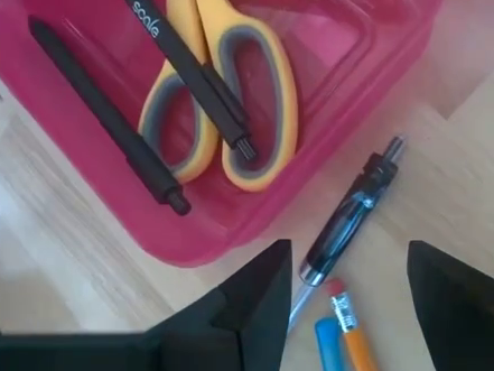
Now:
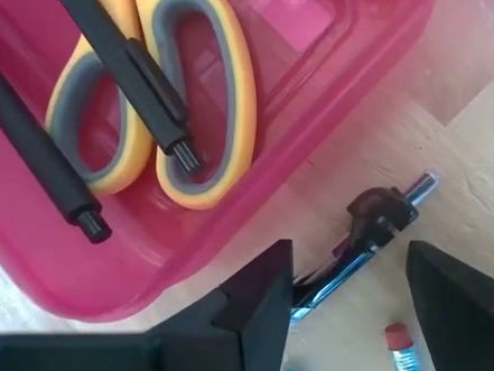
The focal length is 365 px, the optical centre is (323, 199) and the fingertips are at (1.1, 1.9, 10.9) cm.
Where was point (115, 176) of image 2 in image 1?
[192, 167]
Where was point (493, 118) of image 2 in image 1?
[484, 112]
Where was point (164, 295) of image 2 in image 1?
[228, 254]
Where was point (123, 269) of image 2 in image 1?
[201, 234]
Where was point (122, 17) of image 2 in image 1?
[196, 47]
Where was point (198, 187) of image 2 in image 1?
[254, 174]
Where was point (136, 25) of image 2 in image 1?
[206, 53]
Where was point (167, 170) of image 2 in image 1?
[230, 161]
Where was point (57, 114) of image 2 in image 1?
[147, 123]
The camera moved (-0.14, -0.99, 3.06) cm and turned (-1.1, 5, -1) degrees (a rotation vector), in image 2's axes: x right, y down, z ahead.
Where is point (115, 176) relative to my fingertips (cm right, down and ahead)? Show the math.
Match in image 1: (192, 167)
Lens distortion: small
Corrected for the turn = (192, 167) rotated by (1.1, -5, 1) degrees = (155, 156)
Parallax in x = 155 - 115 = 40 px
Pixels from centre = 155 - 323 = -168 px
Depth = (focal length · move right - pixels from centre · move ahead) / parallax = (365 · (-0.14) - (-168) · 3.06) / 40 = (-51.1 - (-514.08)) / 40 = 462.98 / 40 = 11.6 cm
Right of the camera = (x - centre x) · depth / focal length = (115 - 323) · 11.6 / 365 = -6.6 cm
Down from the camera = (y - centre y) · depth / focal length = (176 - 199) · 11.6 / 365 = -0.7 cm
Offset = (right, down, depth) - fingertips = (-6.6, -0.7, 11.6) - (1.1, 1.9, 10.9) = (-7.7, -2.6, 0.7) cm
If I closed now, would that point be between the fingertips? no
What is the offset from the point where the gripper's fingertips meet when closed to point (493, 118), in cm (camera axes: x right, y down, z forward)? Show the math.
Match in image 1: (484, 112)
Lens distortion: small
Corrected for the turn = (484, 112) rotated by (1.1, -5, 1) degrees = (449, 110)
Parallax in x = 449 - 493 = -44 px
Pixels from centre = 449 - 323 = 126 px
Depth = (focal length · move right - pixels from centre · move ahead) / parallax = (365 · (-0.14) - 126 · 3.06) / (-44) = (-51.1 - 385.56) / (-44) = -436.66 / (-44) = 9.9 cm
Right of the camera = (x - centre x) · depth / focal length = (493 - 323) · 9.9 / 365 = 4.6 cm
Down from the camera = (y - centre y) · depth / focal length = (118 - 199) · 9.9 / 365 = -2.2 cm
Offset = (right, down, depth) - fingertips = (4.6, -2.2, 9.9) - (1.1, 1.9, 10.9) = (3.5, -4.1, -1.0) cm
If I closed now, would that point be between the fingertips? no
